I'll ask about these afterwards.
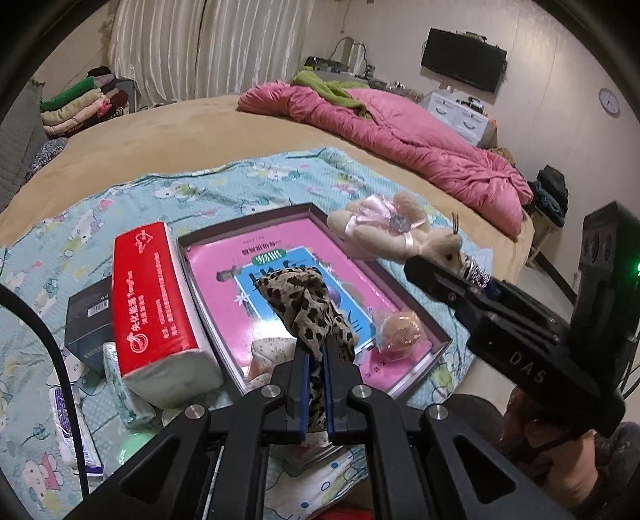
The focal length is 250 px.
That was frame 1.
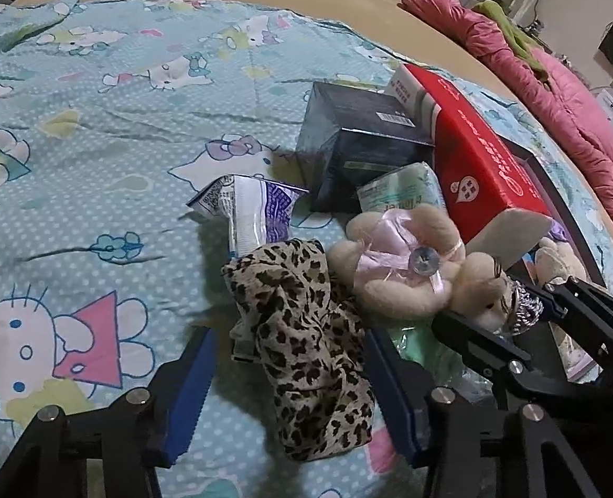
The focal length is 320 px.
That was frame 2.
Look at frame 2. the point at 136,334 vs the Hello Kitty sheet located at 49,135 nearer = point at 136,334
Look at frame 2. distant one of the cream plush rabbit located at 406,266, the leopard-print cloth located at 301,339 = cream plush rabbit
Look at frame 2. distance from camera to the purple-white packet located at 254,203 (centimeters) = 16
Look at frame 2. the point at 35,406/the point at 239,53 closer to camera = point at 35,406
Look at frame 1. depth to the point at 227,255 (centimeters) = 32
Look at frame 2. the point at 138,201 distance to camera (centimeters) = 17
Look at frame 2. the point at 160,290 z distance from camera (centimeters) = 15
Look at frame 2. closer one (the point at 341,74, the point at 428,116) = point at 428,116
